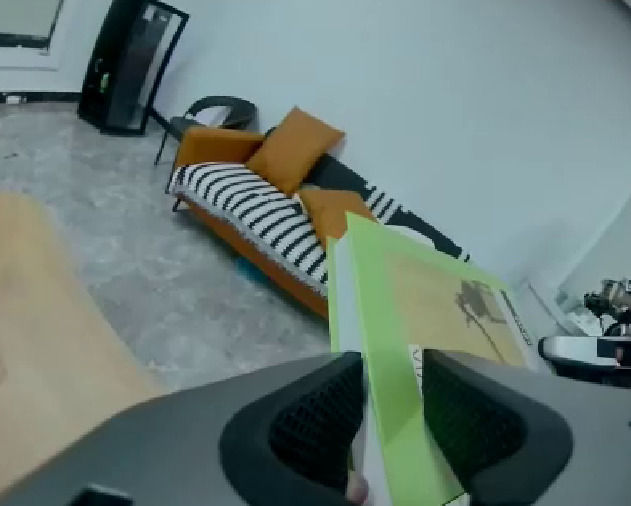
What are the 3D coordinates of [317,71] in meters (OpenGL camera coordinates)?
(-0.056, 1.209, -1.415)

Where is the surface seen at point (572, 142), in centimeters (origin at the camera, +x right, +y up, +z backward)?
(145.2, 65.3, -80.8)

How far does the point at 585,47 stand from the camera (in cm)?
54.9

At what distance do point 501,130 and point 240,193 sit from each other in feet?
4.891

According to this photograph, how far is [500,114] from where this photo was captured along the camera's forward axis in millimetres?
986

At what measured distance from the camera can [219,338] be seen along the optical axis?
1039 mm

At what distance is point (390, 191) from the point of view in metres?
1.454

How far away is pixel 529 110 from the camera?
888 millimetres

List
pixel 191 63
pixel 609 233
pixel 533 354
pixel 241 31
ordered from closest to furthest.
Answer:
pixel 533 354 → pixel 609 233 → pixel 241 31 → pixel 191 63

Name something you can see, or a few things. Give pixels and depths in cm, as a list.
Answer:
- sofa (281, 220): 120.3 cm

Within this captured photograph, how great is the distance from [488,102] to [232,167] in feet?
5.109

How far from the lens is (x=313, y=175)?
155.9 centimetres

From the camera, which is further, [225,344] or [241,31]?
[241,31]

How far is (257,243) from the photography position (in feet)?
3.686

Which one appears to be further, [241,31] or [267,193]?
[241,31]

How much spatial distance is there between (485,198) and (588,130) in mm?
814

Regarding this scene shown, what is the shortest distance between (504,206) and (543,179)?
0.990 feet

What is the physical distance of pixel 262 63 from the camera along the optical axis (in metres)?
1.577
